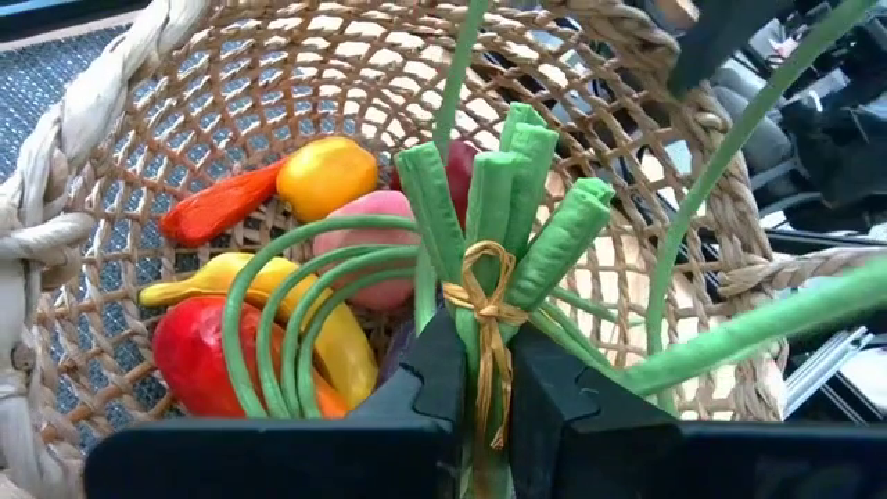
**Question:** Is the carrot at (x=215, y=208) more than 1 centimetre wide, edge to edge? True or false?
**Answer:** True

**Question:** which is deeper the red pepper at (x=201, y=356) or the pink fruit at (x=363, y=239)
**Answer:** The pink fruit

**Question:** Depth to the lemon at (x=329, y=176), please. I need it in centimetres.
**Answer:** 29.2 centimetres

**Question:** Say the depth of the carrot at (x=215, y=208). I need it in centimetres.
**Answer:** 27.1 centimetres

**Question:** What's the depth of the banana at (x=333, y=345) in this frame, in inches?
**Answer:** 9.3 inches

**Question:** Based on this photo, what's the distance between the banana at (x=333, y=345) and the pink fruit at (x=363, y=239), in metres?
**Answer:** 0.059 metres

